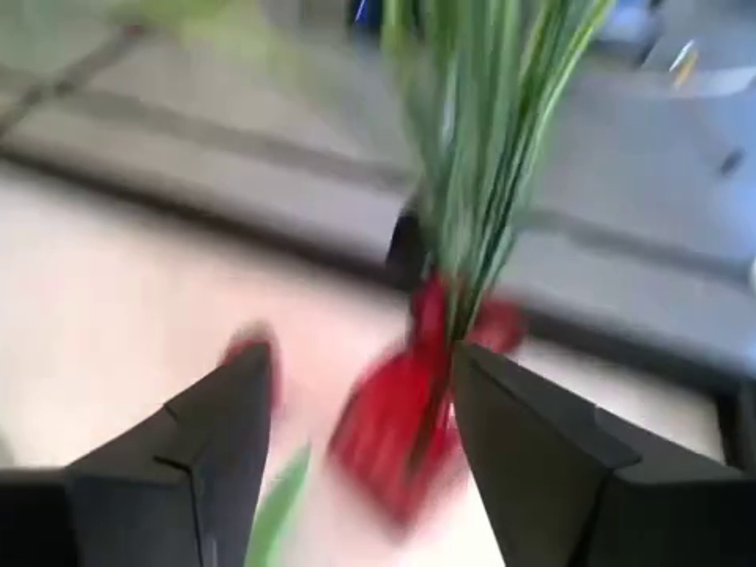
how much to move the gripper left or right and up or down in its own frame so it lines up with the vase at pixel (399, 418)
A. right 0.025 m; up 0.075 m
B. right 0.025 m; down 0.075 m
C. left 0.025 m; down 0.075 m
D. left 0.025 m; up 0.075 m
B.
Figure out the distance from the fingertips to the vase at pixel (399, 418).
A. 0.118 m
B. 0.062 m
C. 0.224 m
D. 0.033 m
A.
